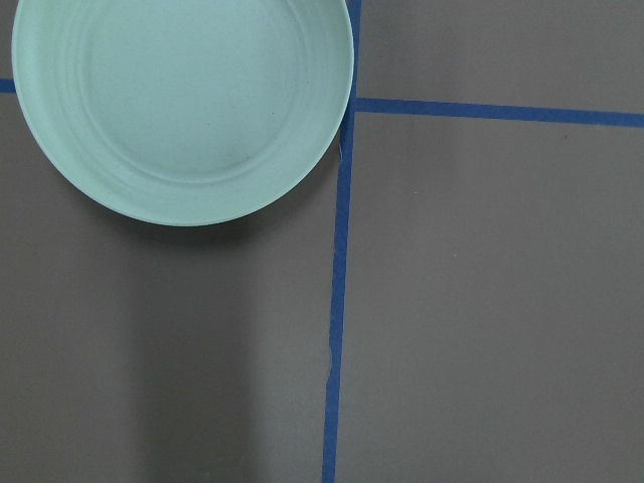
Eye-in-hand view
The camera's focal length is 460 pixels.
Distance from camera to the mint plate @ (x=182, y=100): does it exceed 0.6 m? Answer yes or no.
no
